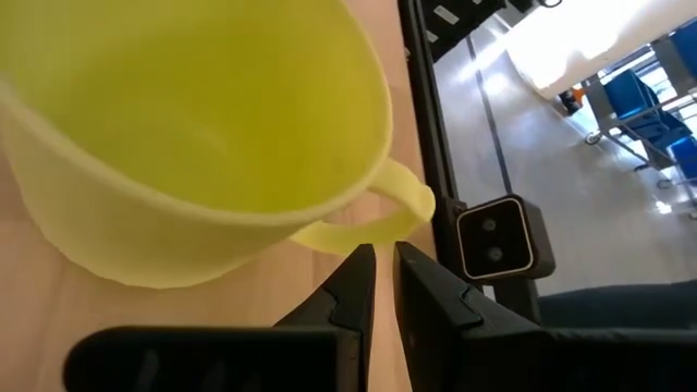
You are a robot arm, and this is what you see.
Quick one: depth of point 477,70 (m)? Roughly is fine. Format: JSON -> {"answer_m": 2.44}
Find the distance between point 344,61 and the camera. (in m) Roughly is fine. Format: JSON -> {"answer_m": 0.11}
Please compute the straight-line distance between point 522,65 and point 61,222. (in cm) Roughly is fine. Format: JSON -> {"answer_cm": 344}
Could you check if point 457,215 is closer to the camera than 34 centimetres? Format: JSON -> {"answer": true}
